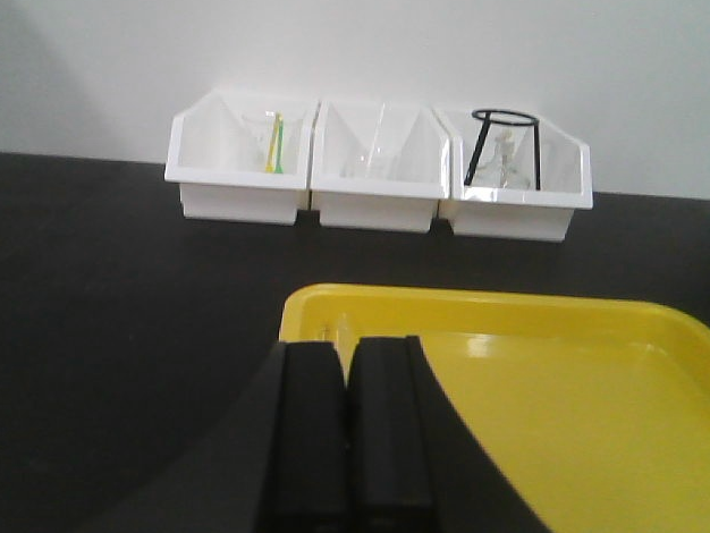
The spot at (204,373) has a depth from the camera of 39cm.
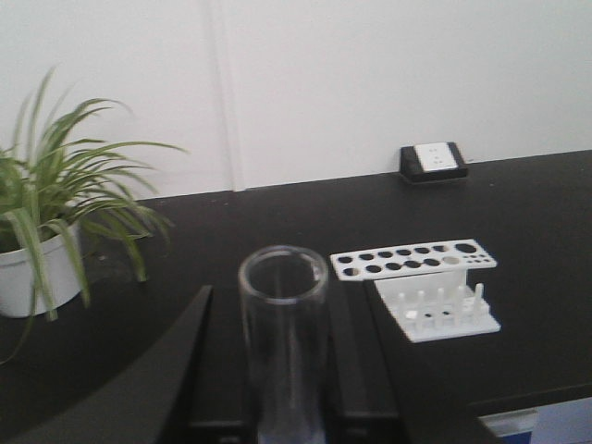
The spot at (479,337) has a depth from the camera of 63cm.
